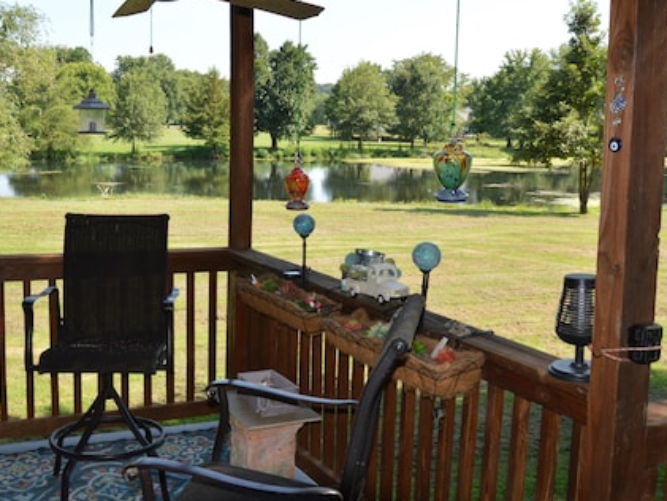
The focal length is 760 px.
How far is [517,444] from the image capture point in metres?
2.12

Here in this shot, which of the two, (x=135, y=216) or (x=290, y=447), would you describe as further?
(x=135, y=216)

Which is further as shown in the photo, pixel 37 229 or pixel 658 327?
pixel 37 229

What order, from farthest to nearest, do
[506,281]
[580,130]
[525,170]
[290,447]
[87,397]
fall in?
[525,170], [580,130], [506,281], [87,397], [290,447]

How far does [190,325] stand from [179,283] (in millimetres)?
6584

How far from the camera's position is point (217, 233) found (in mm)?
16758

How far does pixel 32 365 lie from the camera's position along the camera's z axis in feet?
10.3

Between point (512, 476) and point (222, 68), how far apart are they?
17.8 metres

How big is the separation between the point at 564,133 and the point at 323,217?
6379 millimetres

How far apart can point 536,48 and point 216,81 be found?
367 inches

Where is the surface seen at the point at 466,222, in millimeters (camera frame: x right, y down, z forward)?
(3394, -711, 19462)

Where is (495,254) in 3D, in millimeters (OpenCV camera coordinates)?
(3320, 79, 15697)

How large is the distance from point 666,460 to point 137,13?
7.16 ft

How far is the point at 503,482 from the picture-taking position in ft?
15.1

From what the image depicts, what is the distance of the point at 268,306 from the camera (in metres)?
3.21

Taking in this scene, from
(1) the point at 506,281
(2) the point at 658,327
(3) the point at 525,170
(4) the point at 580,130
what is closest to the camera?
(2) the point at 658,327

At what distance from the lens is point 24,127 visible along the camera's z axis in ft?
47.0

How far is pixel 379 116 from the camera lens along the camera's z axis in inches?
680

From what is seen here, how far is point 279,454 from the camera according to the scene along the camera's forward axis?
288cm

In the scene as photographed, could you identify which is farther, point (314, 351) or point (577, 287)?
point (314, 351)

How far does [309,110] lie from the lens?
50.4 ft

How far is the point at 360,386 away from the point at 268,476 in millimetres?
840

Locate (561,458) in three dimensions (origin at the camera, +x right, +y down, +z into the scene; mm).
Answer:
(1477, 1350, 4970)
